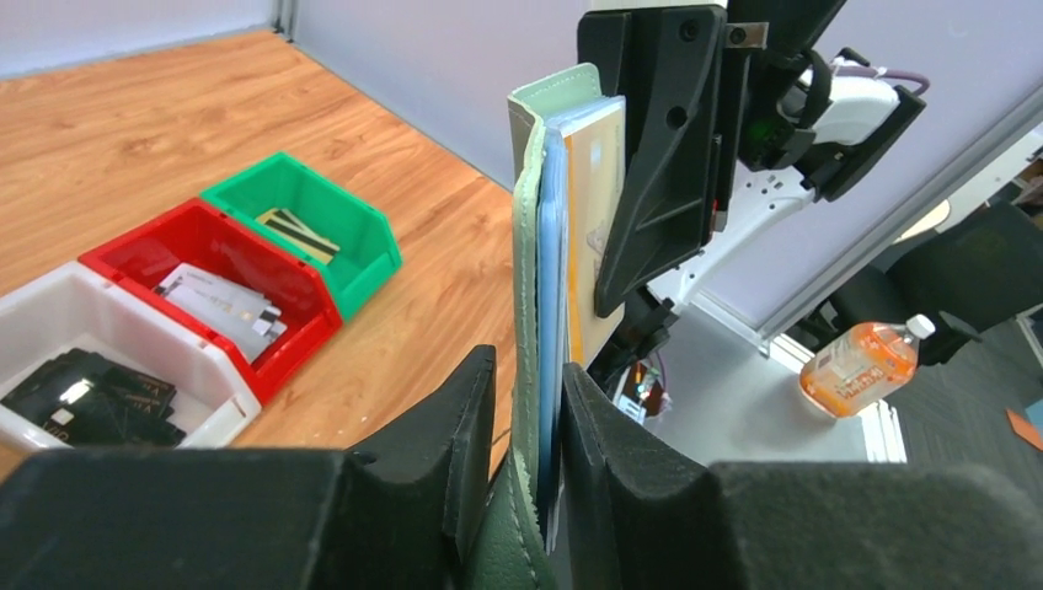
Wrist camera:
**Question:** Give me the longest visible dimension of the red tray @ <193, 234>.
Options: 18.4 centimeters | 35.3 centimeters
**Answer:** 18.4 centimeters

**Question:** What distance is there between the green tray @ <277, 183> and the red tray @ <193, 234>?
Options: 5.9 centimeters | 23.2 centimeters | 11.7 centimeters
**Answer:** 11.7 centimeters

